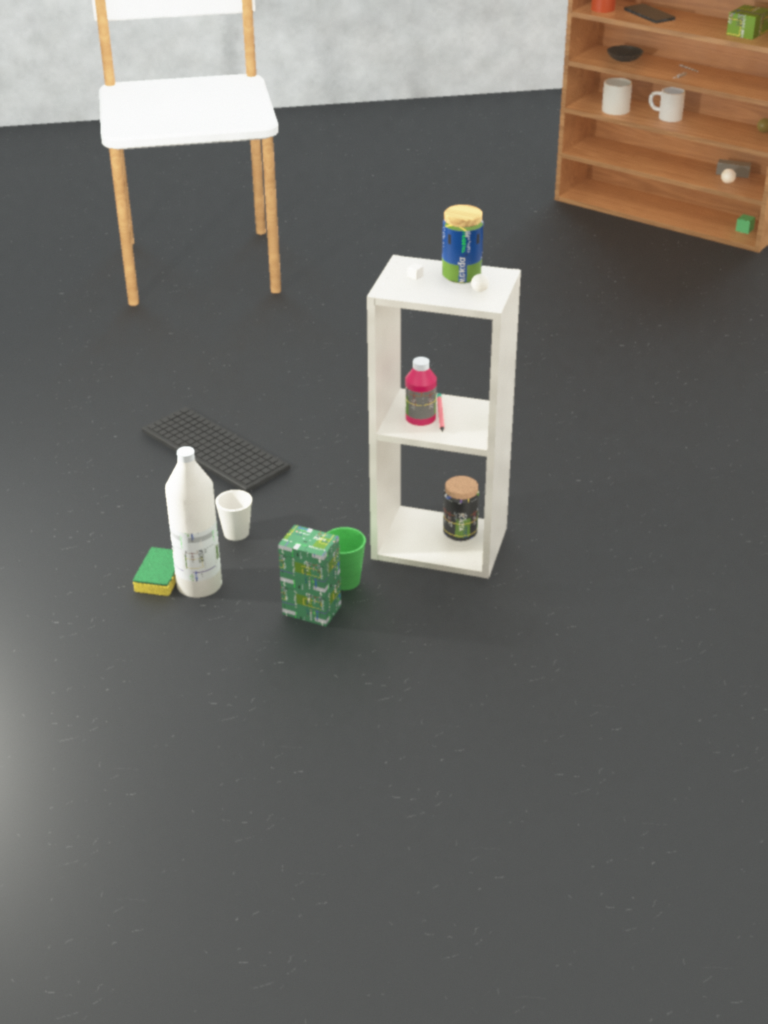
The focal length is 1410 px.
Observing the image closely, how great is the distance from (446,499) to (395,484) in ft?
0.422

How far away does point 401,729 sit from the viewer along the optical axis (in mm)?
2456

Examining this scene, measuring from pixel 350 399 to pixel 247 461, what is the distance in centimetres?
36.4

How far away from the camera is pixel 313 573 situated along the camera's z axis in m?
2.616

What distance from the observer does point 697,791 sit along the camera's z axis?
7.658ft

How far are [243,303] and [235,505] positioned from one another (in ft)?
3.277

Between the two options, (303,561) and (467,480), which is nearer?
(303,561)

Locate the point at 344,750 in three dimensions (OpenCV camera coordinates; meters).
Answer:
(-0.067, 0.407, 2.416)

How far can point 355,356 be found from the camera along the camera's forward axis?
352.1cm

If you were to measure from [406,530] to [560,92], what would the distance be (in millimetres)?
2716

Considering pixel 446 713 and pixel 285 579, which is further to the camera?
pixel 285 579

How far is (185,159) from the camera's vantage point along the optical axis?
4.575 metres

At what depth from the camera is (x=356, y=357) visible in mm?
3517

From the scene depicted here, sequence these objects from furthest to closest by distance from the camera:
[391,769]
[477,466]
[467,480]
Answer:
[477,466]
[467,480]
[391,769]

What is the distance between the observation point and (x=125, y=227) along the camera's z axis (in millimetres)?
3621

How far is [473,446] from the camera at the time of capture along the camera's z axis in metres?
2.635

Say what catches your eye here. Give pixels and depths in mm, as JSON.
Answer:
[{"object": "sponge", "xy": [156, 573], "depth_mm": 2767}, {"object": "bottle", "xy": [193, 527], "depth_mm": 2656}]

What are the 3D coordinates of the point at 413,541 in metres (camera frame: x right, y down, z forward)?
(0.060, 0.060, 2.874)
